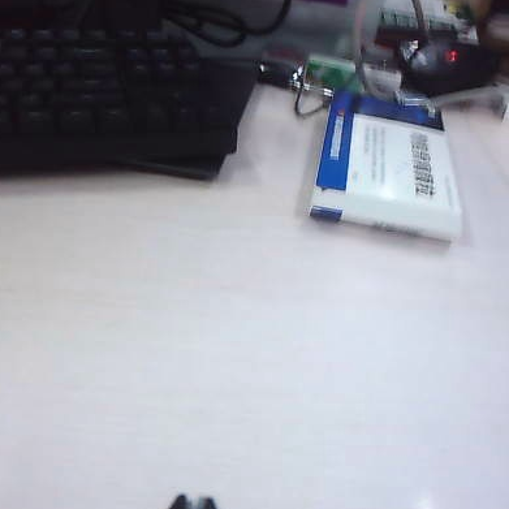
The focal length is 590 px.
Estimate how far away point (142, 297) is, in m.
0.309
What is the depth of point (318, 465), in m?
0.244
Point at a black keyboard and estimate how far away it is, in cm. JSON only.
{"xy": [21, 100], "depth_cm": 36.6}
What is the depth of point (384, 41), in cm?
59.1
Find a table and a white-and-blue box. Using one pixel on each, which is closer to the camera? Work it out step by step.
Table: at (216, 387), depth ~ 26.9 cm
White-and-blue box: at (387, 171), depth ~ 41.0 cm
Depths: 26.9 < 41.0
Closer to the camera: table
